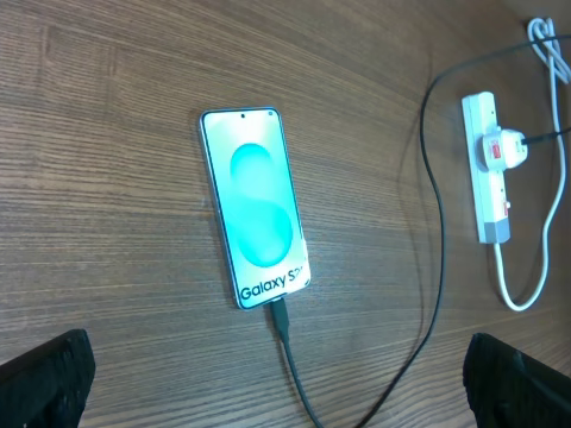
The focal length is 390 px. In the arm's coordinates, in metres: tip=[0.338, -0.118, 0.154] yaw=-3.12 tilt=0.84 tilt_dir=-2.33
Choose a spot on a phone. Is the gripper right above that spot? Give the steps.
Phone: at (243, 131)
Spot straight below the gripper: (107, 292)
Error right in the picture ≈ 0.085 m
Error up in the picture ≈ 0.113 m
Picture right, in the arm's axes = (cos(yaw), sin(yaw)) = (cos(-3.12), sin(-3.12)) = (-1.000, -0.022)
Picture up, in the arm's axes = (-sin(yaw), cos(yaw)) = (0.022, -1.000)
Move = error right × picture right + error up × picture up = 0.085 × (-1.000, -0.022) + 0.113 × (0.022, -1.000) = (-0.083, -0.115) m
New position = tip + move = (0.338, -0.118) + (-0.083, -0.115) = (0.255, -0.233) m
Distance to move = √((-0.083)² + (-0.115)²) = 0.142 m
Lined up (within 0.02 m)? 0.142 ≥ 0.02, so no
